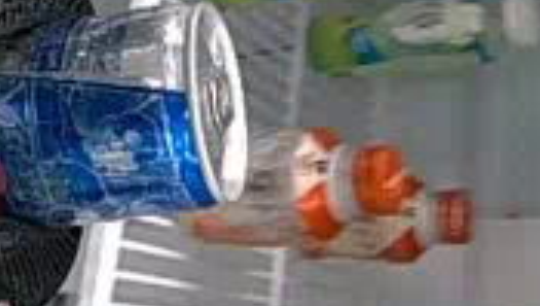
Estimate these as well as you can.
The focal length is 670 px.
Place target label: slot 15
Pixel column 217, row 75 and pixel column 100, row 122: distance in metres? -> Roughly 0.04 m in a straight line.
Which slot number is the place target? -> The place target is slot 15.
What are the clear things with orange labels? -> They look like plastic bottles.
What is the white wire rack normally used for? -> Holding items
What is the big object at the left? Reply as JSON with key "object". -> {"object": "can"}
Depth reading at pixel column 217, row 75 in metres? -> I'd say 0.17 m.
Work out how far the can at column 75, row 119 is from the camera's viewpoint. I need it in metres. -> Depth: 0.15 m.
